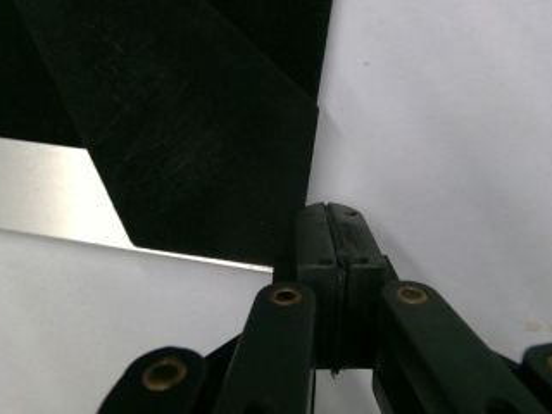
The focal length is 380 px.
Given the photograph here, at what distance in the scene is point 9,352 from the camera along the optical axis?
0.118m

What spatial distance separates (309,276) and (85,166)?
87mm

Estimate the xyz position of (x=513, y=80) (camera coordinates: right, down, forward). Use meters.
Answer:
(0.074, -0.039, 0.112)

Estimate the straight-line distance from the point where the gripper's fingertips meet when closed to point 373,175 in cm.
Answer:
2.2

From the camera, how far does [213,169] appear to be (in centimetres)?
9.6

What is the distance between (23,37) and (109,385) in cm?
11.7

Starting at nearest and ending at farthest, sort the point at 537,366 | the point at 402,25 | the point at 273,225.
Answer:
1. the point at 537,366
2. the point at 273,225
3. the point at 402,25

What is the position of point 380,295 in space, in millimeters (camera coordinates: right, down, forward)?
(20, 17, 70)

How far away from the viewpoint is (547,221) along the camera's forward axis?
0.105 metres

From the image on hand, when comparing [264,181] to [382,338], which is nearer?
[382,338]

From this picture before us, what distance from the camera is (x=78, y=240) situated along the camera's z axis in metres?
0.121

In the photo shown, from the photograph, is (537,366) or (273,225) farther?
(273,225)

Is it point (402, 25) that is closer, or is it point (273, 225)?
point (273, 225)

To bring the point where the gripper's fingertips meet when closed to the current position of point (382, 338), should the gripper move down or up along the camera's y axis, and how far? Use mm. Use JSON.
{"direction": "down", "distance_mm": 19}

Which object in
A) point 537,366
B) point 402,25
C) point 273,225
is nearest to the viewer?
point 537,366

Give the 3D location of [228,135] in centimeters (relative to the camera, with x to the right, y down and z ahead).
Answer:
(-1.2, -1.8, 9.7)

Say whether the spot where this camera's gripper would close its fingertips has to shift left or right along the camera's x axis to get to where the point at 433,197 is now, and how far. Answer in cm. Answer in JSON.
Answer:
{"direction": "right", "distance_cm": 3.3}

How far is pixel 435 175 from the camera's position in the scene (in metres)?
0.111

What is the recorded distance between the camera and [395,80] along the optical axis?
0.380 ft

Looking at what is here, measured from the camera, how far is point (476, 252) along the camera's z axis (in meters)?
0.106

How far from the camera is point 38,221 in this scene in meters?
0.123

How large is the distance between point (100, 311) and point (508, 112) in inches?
5.44

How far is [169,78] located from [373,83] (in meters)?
0.061

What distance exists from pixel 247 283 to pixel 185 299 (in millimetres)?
22

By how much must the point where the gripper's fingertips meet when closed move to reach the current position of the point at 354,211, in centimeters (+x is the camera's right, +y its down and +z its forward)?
(1.0, -0.5, 0.4)

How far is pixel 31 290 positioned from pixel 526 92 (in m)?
0.165

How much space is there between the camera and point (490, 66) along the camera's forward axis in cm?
11.3
